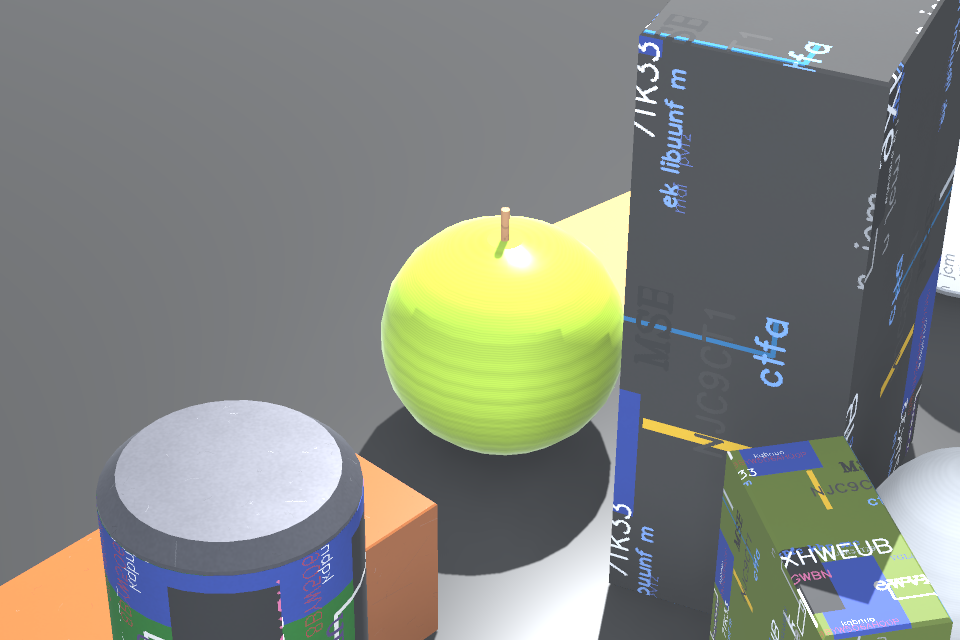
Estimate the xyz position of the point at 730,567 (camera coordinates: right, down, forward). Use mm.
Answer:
(60, 60, 509)

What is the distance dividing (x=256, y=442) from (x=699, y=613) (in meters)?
0.196

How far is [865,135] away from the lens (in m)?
0.483

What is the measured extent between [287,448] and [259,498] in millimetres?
16

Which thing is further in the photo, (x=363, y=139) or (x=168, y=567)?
(x=363, y=139)

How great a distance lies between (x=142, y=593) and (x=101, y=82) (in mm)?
454

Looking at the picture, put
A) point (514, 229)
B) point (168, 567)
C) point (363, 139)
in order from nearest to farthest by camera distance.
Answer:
point (168, 567)
point (514, 229)
point (363, 139)

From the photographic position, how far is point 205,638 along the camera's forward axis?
0.410 m

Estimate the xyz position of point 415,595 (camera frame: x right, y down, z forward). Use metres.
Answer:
(-0.017, 0.073, 0.561)

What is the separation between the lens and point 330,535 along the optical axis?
40.9 centimetres

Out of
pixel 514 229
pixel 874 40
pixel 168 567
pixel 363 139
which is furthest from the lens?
pixel 363 139

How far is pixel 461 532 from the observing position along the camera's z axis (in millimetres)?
610

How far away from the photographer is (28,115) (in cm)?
81.0

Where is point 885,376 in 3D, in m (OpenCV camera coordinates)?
(0.109, 0.015, 0.568)

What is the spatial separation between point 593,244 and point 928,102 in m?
0.213

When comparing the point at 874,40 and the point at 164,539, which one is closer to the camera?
the point at 164,539

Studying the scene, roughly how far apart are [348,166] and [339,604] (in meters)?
0.377

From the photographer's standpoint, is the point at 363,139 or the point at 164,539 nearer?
the point at 164,539

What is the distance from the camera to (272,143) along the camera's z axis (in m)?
0.794

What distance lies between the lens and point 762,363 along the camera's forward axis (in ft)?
1.737

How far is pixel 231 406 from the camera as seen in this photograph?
437 millimetres

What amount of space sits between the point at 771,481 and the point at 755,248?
5.9 cm

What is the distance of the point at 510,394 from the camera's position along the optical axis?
60.1 cm
